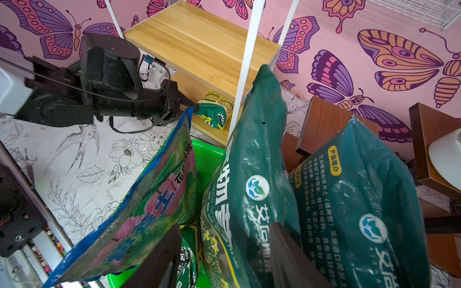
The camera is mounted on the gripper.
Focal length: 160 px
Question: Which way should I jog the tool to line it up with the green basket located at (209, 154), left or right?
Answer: left

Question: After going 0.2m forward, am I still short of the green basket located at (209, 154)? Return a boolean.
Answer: True

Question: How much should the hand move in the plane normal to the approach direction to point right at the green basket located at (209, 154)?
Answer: Left by 0.043m and down by 0.105m

